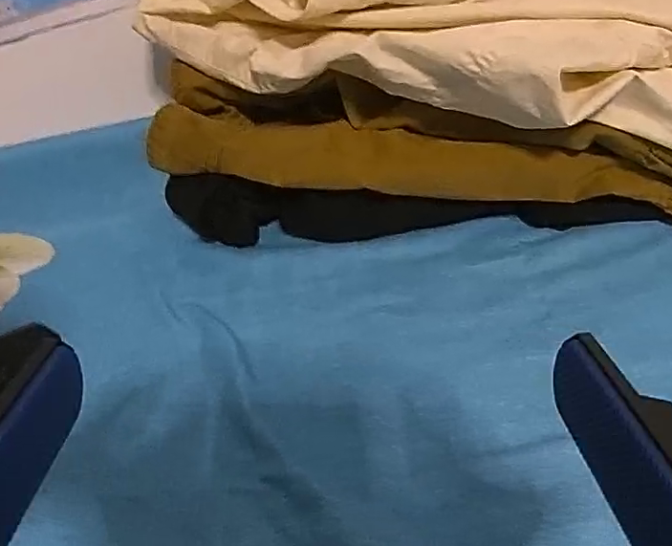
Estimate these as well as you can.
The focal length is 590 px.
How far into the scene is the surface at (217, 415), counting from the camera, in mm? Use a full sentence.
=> The camera sees the surface at (217, 415) at a depth of 265mm.
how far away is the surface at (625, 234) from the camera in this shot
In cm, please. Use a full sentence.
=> Seen from the camera, the surface at (625, 234) lies at a depth of 31.0cm.
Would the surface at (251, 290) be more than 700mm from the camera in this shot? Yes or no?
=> no
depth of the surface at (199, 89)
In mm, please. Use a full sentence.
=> In camera coordinates, the surface at (199, 89) has a depth of 360mm.
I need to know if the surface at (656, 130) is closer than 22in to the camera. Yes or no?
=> yes
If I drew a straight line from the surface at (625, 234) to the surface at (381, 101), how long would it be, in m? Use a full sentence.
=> Measured point to point, the surface at (625, 234) and the surface at (381, 101) are 0.165m apart.
